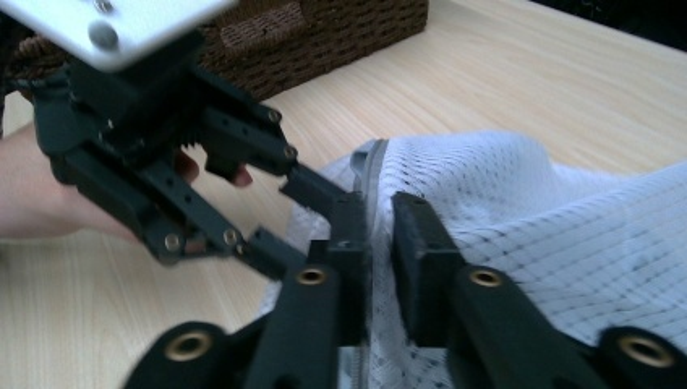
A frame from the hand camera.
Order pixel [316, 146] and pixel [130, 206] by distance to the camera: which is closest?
pixel [130, 206]
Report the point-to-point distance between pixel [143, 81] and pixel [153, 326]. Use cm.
around 16.6 cm
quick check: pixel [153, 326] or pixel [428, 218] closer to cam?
pixel [428, 218]
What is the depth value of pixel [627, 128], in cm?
around 28.0 cm
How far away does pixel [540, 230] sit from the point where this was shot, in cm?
around 18.3 cm
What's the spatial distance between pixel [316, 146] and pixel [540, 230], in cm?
around 19.1 cm
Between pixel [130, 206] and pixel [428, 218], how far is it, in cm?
around 11.7 cm
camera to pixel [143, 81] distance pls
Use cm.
around 13.5 cm
